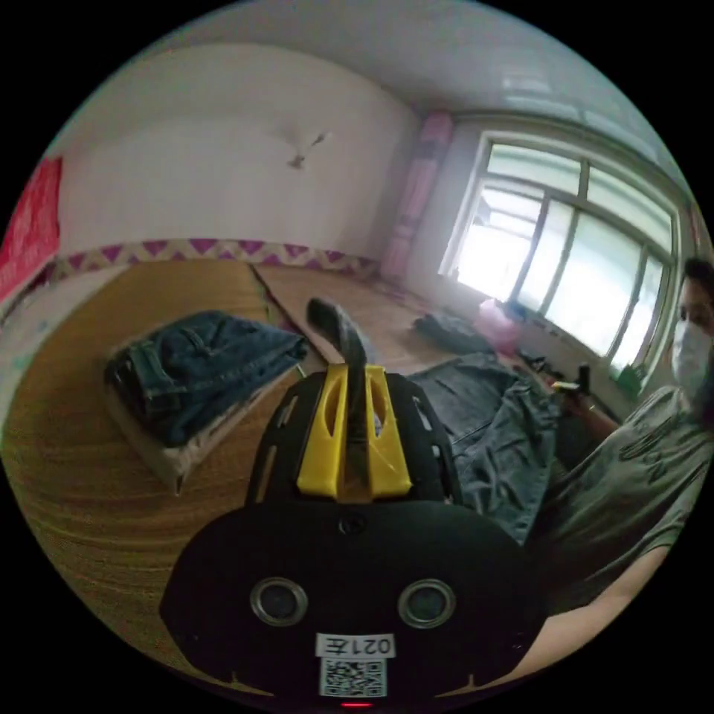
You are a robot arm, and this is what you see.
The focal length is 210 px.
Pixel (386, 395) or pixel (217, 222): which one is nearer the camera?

Comparing pixel (386, 395) and pixel (217, 222), the smaller distance from the camera belongs to pixel (386, 395).

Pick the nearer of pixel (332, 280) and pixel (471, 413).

Looking at pixel (332, 280) and pixel (471, 413), the camera sits closer to pixel (471, 413).

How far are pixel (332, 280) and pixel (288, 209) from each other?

The vector from pixel (332, 280) to pixel (288, 209) has a length of 77.6 centimetres.

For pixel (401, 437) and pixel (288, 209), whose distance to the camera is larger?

Measured from the camera, the farther of pixel (401, 437) and pixel (288, 209) is pixel (288, 209).

